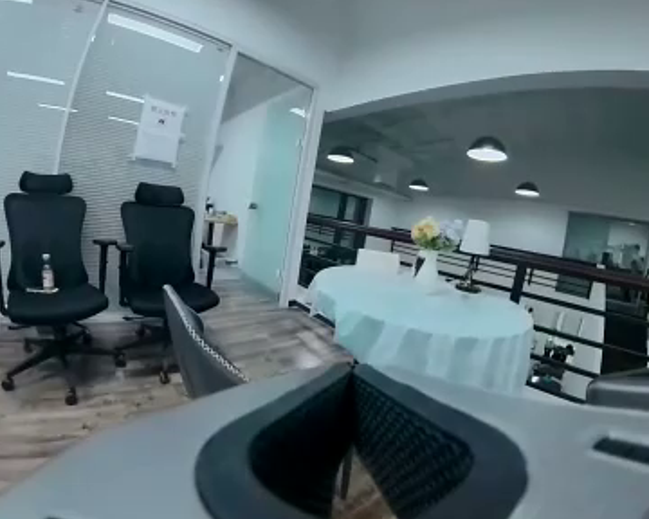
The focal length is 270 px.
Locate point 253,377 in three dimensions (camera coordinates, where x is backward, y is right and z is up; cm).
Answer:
(-160.5, -44.0, -72.5)

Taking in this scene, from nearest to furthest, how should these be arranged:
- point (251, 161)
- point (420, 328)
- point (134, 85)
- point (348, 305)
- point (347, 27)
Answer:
1. point (420, 328)
2. point (348, 305)
3. point (134, 85)
4. point (347, 27)
5. point (251, 161)

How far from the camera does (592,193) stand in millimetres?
4013

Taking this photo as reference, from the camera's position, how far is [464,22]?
150.8 cm

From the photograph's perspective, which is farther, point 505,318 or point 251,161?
point 251,161

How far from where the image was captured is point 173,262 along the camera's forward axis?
1.725 m

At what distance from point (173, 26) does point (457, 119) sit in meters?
4.981

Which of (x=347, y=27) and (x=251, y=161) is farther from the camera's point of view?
(x=251, y=161)

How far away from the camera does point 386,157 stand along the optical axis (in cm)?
597.5

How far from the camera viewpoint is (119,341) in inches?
64.04

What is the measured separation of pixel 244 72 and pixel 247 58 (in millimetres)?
212

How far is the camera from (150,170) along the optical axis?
1.790 m

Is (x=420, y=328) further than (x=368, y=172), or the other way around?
(x=368, y=172)

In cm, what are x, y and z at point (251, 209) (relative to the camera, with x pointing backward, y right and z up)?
(-337.4, -93.1, 62.0)

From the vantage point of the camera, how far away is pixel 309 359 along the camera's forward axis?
1904 mm

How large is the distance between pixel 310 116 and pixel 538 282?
6.397 m

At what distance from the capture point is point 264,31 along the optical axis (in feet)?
6.604

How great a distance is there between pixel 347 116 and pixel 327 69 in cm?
58.3

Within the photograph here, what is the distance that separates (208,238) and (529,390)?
4296mm

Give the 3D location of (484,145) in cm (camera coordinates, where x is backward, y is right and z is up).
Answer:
(-291.4, 201.7, 144.2)

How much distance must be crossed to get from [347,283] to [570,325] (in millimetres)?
6164

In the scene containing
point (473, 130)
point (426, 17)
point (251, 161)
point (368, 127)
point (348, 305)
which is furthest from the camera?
point (368, 127)

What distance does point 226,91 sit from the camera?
6.514ft
